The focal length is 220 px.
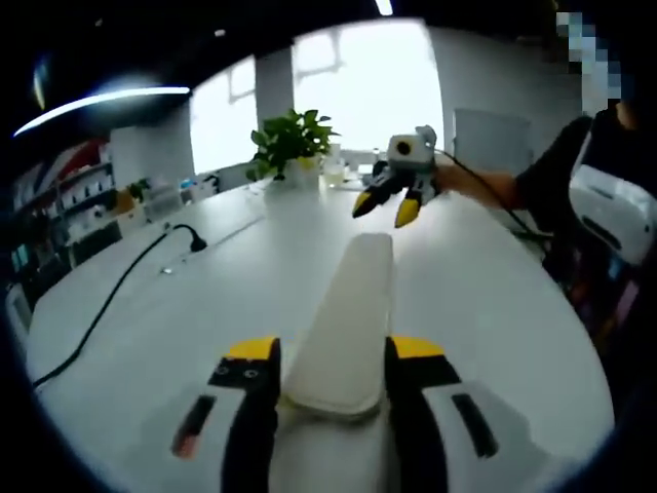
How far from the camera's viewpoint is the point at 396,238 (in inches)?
13.76

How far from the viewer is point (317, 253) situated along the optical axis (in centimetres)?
32.4

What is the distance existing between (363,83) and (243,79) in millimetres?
1937

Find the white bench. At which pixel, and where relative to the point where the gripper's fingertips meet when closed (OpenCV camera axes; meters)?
(205, 309), offset (-0.146, 0.024, 0.083)

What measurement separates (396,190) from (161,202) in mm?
2848

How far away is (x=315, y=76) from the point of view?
7.016 feet

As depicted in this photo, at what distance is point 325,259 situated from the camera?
30.4cm

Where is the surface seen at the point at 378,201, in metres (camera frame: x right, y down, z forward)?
(0.069, -0.069, 0.335)

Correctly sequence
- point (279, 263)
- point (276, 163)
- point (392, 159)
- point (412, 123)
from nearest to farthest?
1. point (279, 263)
2. point (392, 159)
3. point (276, 163)
4. point (412, 123)

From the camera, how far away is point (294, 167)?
868 mm

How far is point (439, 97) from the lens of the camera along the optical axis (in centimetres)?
176.9

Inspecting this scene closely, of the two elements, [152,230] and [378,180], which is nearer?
[378,180]

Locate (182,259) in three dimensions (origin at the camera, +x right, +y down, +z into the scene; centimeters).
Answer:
(-28.8, 2.7, 33.1)

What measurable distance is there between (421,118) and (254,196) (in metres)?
2.107

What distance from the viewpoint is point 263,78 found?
2322 millimetres

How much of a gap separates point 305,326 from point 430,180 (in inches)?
11.01

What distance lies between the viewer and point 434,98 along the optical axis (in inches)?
70.79

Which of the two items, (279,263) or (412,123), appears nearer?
(279,263)

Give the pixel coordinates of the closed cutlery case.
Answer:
(350,324)
